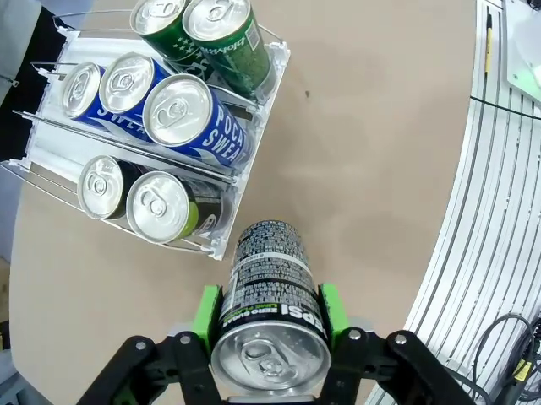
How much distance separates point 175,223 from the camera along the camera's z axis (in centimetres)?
21.0

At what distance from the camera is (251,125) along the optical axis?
323 millimetres

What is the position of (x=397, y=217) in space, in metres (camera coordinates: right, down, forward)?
(0.135, 0.013, 0.306)

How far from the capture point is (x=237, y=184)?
0.324 metres

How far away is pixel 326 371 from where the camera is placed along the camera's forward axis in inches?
4.37

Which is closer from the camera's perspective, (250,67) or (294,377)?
(294,377)

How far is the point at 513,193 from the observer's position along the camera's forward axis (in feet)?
1.317

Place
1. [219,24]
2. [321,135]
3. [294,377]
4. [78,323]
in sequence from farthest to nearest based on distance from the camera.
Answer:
[78,323]
[321,135]
[219,24]
[294,377]

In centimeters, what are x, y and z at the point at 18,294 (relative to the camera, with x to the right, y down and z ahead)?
(-44.6, 15.8, 38.4)

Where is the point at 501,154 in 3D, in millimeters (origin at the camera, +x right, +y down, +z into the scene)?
(389, -85, 406)

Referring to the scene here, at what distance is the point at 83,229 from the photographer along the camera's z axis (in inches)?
14.12

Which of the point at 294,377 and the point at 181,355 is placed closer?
the point at 181,355

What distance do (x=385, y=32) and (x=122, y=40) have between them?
1.160 ft

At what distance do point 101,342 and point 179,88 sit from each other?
0.366 meters

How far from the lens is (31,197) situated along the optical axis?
377 mm

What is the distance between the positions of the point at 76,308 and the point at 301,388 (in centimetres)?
39.2

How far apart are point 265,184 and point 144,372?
0.253 meters

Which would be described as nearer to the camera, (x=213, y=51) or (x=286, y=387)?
(x=286, y=387)

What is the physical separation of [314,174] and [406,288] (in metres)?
0.161

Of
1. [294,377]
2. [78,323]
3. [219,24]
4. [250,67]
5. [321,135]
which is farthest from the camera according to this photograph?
[78,323]

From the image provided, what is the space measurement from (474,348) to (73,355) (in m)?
0.666

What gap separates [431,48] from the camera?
0.987ft

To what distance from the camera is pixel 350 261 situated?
1.026 ft
